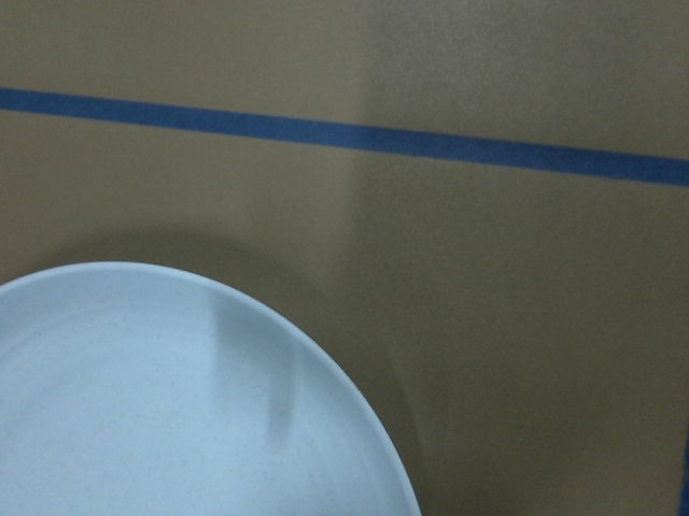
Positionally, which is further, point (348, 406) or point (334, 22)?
point (334, 22)

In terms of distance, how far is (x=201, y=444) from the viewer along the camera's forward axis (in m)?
0.193

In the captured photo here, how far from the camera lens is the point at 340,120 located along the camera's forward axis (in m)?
0.198

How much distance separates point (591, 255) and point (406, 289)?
0.069 meters

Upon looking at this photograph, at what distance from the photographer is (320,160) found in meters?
0.199

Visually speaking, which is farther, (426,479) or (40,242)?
(40,242)

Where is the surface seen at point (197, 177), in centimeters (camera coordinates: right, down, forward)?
(-6.1, -3.2, 20.5)

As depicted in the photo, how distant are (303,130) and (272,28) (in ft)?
0.146

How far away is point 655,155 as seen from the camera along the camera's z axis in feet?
0.600

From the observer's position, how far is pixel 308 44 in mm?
201

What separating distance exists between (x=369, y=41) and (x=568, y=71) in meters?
0.077

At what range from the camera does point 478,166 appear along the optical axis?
191 mm

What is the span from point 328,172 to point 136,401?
11.9 cm

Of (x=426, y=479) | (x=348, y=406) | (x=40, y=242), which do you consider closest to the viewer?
(x=348, y=406)

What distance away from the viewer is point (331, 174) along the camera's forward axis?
19.8 cm

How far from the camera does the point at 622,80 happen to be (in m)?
0.185

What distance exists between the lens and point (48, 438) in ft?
0.658

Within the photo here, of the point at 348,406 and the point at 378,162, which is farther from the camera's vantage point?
the point at 378,162

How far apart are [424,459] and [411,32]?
166 millimetres

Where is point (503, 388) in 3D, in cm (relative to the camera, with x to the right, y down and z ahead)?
(5.9, 5.0, 18.6)

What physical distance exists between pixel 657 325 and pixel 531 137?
0.272ft

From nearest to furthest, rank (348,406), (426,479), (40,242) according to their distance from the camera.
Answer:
1. (348,406)
2. (426,479)
3. (40,242)

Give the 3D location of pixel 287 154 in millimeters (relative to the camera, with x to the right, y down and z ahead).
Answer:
(-23, -41, 200)
